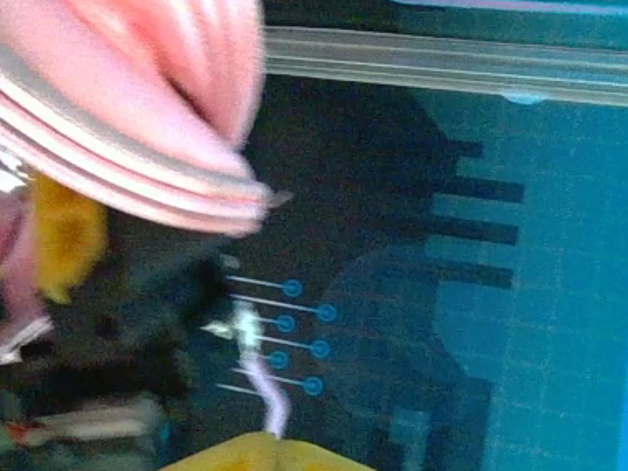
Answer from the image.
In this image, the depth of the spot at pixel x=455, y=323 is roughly 63 cm.
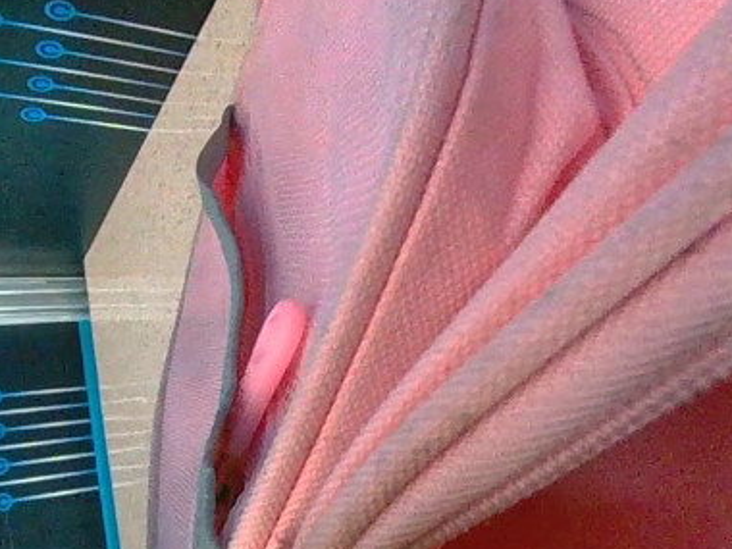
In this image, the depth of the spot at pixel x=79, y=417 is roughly 79 cm.
